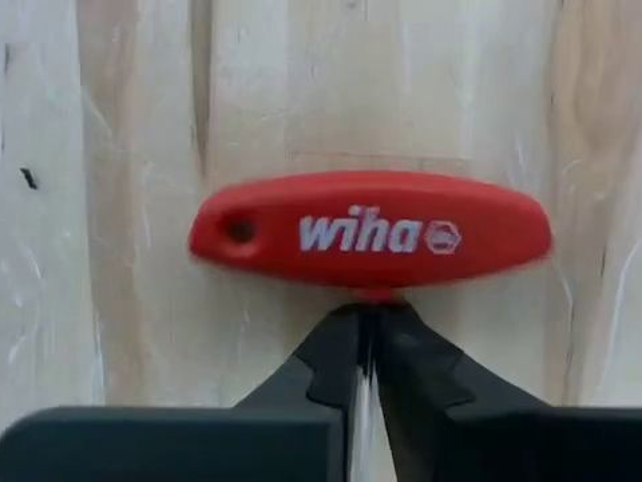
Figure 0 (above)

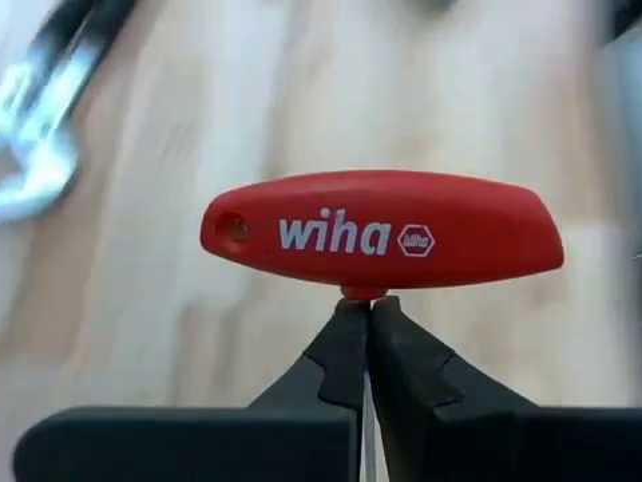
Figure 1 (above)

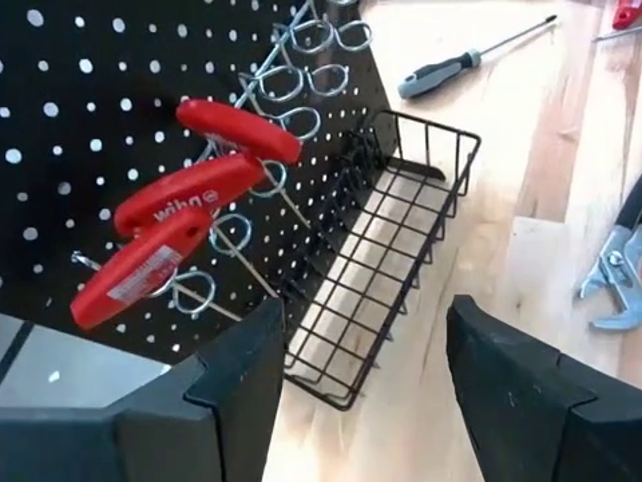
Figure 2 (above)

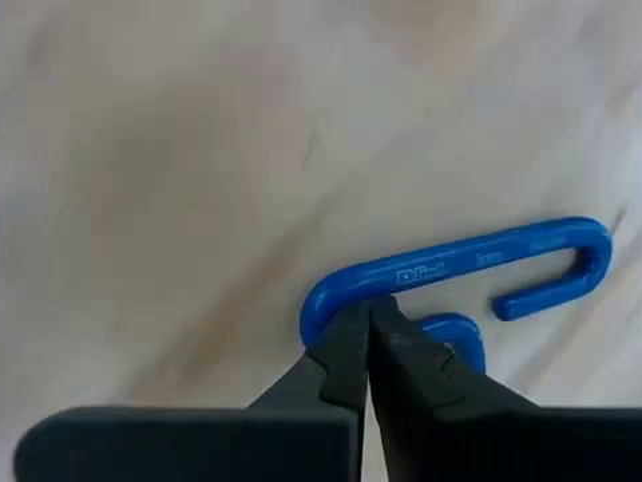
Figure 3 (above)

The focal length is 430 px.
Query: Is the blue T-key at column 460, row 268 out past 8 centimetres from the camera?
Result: Yes.
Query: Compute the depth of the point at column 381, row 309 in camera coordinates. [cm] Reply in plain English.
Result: The distance between the lens and the point at column 381, row 309 is 9.7 centimetres.
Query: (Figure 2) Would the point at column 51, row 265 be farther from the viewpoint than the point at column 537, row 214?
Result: No.
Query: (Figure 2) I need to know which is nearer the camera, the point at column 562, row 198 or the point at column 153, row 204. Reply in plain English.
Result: Between the point at column 562, row 198 and the point at column 153, row 204, the lens is nearest to the point at column 153, row 204.
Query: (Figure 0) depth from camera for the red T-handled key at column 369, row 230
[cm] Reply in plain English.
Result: The distance between the lens and the red T-handled key at column 369, row 230 is 7.3 centimetres.
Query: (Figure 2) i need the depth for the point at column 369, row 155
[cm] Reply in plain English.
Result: The point at column 369, row 155 lies at roughly 43.7 centimetres from the camera.
